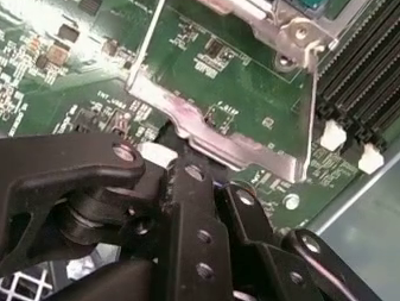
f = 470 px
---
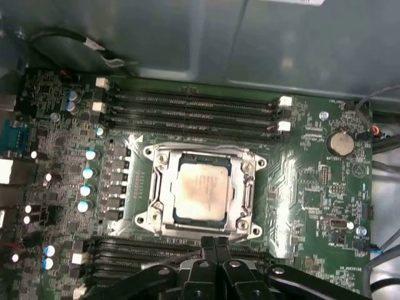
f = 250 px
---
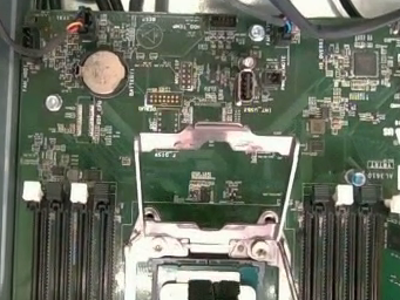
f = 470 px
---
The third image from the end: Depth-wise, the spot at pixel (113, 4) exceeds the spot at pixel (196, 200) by 60 millimetres.
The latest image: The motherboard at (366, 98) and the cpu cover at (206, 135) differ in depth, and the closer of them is the cpu cover.
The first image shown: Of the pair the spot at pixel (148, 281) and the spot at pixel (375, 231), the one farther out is the spot at pixel (375, 231).
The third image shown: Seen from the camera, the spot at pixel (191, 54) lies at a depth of 217 millimetres.
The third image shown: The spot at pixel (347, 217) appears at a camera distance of 214 millimetres.
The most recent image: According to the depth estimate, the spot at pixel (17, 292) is 215 millimetres from the camera.
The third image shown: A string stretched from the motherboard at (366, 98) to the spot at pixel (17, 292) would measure 185 millimetres.
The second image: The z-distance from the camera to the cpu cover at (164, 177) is 198 millimetres.
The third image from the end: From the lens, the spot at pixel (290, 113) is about 200 millimetres away.
